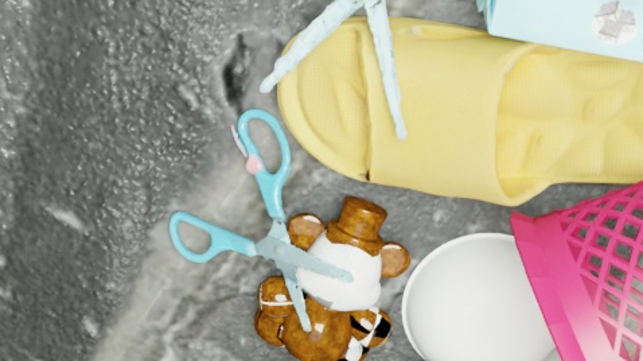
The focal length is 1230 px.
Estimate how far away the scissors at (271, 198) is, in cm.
73.8
